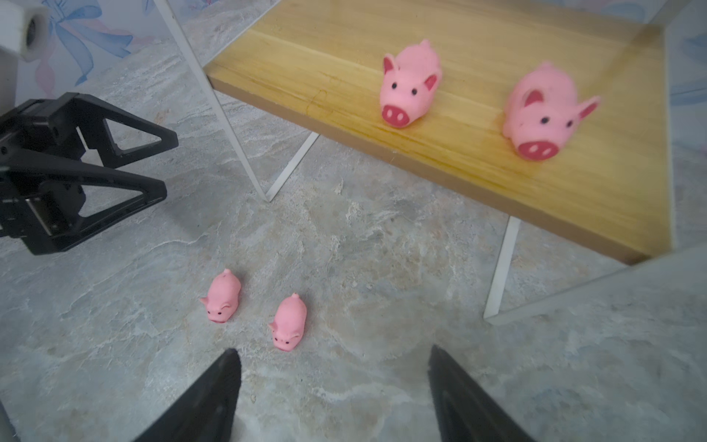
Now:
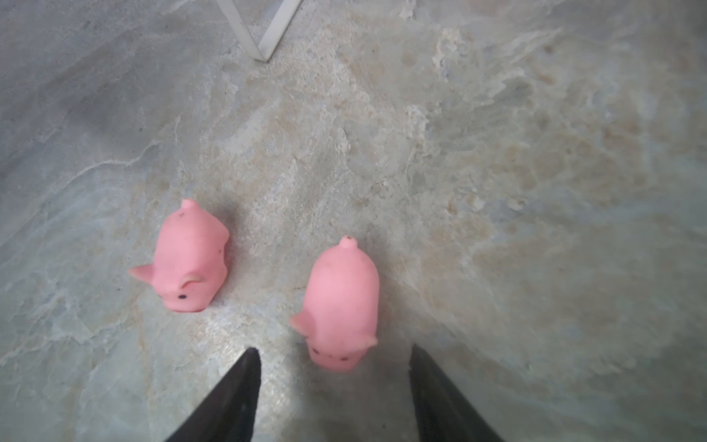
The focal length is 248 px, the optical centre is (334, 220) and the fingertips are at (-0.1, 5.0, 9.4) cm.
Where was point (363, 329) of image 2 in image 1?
[296, 330]
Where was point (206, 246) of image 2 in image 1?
[233, 291]
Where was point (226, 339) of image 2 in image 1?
[232, 338]
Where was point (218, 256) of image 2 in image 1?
[236, 297]
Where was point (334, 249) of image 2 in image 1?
[289, 298]
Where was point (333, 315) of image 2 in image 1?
[285, 325]
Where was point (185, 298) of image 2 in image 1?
[220, 314]
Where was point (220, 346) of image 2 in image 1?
[229, 341]
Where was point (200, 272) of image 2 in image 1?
[230, 302]
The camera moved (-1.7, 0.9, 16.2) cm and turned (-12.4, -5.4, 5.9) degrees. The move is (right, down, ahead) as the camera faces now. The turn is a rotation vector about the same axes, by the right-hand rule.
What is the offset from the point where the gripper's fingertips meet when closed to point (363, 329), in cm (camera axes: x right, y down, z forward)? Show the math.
Match in image 1: (296, 330)
Lens distortion: small, but non-square pixels can throw off triangulation
Estimated depth ≈ 9.3 cm
Right of the camera ≈ 1.1 cm
Down from the camera ≈ 3.8 cm
From the fingertips = (right, down, depth) - fingertips = (1.1, 3.8, 9.3) - (-0.1, 5.0, 9.4) = (1.2, -1.2, -0.1) cm
Would the fingertips close on that exact spot? maybe
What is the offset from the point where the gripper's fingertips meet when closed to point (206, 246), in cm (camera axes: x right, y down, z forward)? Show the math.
Match in image 1: (233, 291)
Lens distortion: small
With the camera's turn undone = (233, 291) rotated by (12.4, 5.4, -5.9) degrees = (267, 242)
Parallax in x = 267 - 206 = 61 px
Pixels from centre = 267 - 334 = -67 px
Depth = (focal length * move right - pixels from centre * move ahead) / parallax = (248 * (-1.7) - (-67) * 16.2) / 61 = (-421.6 - (-1085.4)) / 61 = 663.8 / 61 = 10.9 cm
Right of the camera = (x - centre x) * depth / focal length = (206 - 334) * 10.9 / 248 = -5.6 cm
Down from the camera = (y - centre y) * depth / focal length = (246 - 220) * 10.9 / 248 = 1.1 cm
From the fingertips = (right, down, depth) - fingertips = (-5.6, 1.1, 10.9) - (-0.1, 5.0, 9.4) = (-5.5, -3.9, 1.5) cm
Would the fingertips close on that exact spot? no
